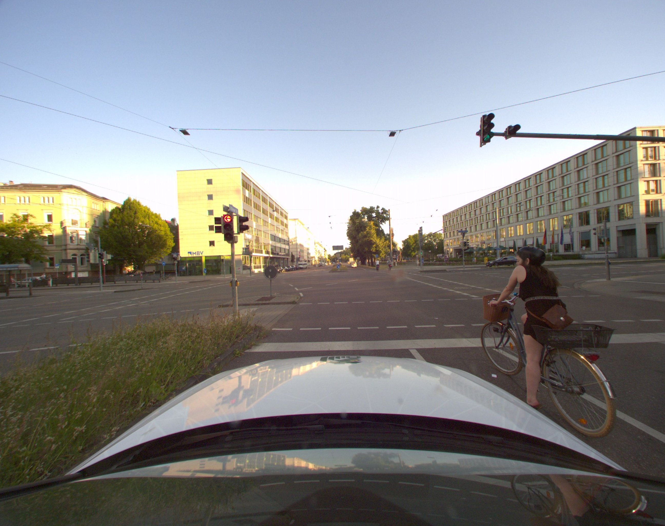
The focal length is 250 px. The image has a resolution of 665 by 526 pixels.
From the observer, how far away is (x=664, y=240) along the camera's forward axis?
143 feet

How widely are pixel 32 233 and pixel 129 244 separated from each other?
12561 mm

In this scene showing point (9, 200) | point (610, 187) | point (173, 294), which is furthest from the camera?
point (610, 187)

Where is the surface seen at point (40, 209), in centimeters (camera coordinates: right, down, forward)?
(-5170, -886, 4341)

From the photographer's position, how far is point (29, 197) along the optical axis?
4322 cm

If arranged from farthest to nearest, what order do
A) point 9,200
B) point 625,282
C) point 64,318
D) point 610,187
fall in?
point 610,187
point 9,200
point 625,282
point 64,318

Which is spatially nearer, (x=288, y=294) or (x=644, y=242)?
(x=288, y=294)

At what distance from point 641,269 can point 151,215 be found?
2701 inches

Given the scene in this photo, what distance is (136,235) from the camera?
148 ft

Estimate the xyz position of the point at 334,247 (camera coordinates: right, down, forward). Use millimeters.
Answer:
(-582, -2516, 46448)

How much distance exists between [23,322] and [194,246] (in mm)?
48392

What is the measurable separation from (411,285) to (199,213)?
2064 inches

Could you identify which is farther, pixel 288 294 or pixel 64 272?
pixel 64 272

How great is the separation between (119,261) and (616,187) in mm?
100827

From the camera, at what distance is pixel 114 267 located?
171ft

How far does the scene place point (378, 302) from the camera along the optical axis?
9.54 metres

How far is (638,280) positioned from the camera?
13481mm

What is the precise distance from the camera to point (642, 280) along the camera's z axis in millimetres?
13373

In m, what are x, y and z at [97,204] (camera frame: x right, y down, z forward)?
(-47.87, -11.25, 49.62)

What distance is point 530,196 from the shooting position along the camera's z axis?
68.7 meters

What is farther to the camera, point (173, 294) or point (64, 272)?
point (64, 272)

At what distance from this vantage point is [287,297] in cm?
1112

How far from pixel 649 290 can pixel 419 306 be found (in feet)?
34.4
